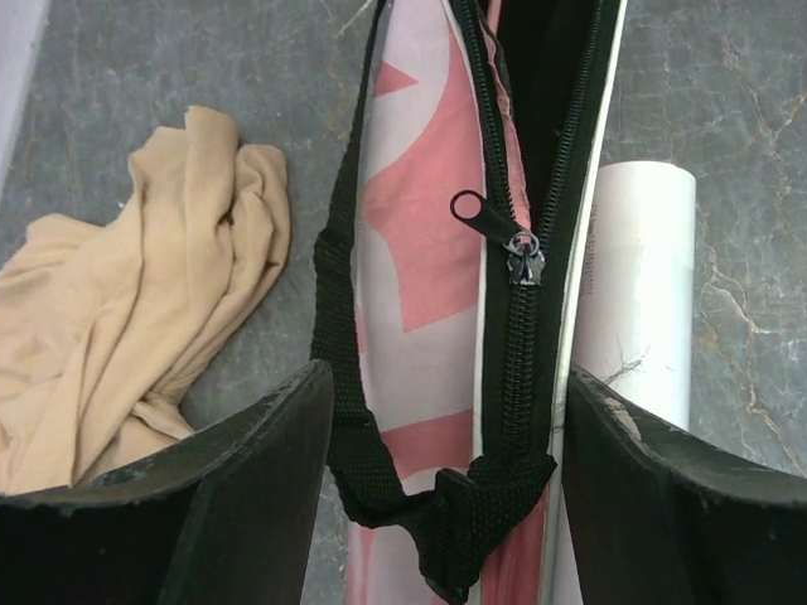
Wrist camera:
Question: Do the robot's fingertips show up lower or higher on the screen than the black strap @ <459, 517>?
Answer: Higher

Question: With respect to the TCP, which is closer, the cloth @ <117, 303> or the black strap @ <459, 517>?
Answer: The black strap

